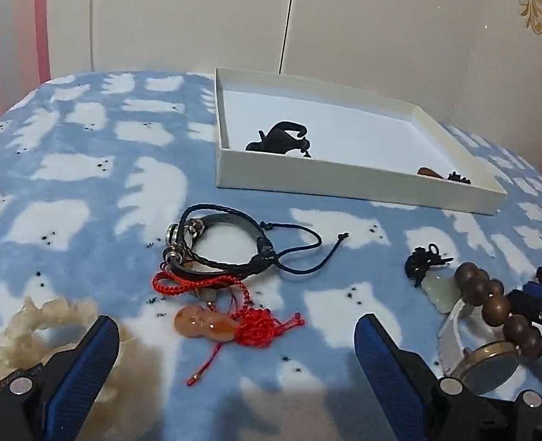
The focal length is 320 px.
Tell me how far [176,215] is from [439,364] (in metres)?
0.196

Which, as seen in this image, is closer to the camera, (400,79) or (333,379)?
(333,379)

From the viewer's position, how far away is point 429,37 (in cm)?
49.5

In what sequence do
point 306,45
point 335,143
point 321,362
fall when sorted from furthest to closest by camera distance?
point 306,45 > point 335,143 > point 321,362

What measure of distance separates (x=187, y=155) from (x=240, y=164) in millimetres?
66

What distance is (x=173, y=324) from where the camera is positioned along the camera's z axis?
0.500ft

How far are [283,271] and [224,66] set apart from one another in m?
0.415

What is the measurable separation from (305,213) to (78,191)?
174 millimetres

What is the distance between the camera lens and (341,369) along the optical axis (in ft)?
0.499

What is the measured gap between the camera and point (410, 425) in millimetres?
67

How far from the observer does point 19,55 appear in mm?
805

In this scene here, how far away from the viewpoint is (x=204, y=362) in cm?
14.0

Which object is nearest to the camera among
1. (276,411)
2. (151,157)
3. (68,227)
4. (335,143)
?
(276,411)

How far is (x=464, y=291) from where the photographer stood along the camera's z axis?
181 mm

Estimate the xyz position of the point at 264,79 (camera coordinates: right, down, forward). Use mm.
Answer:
(-5, -197, 426)

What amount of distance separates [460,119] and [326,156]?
0.509 meters

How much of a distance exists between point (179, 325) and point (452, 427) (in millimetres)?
130

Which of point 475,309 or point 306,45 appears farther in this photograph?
point 306,45

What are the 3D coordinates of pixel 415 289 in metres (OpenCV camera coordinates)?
(0.102, 0.047, 0.208)

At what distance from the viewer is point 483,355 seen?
0.136m

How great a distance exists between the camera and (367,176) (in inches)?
10.39

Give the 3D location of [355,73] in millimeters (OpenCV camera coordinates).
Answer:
(156, -261, 528)
